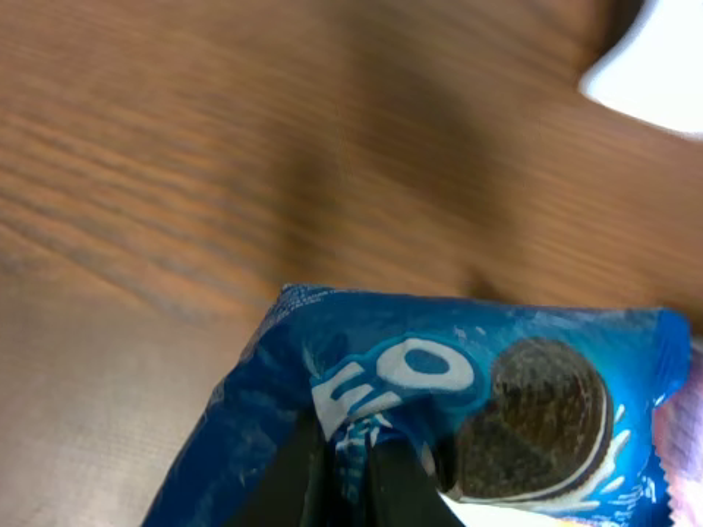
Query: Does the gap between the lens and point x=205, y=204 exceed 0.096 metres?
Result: Yes.
